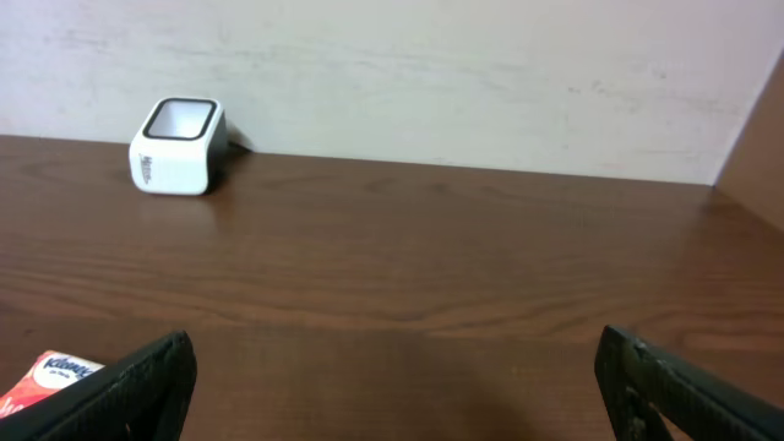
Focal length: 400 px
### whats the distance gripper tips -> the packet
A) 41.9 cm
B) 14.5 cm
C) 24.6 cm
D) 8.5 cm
C

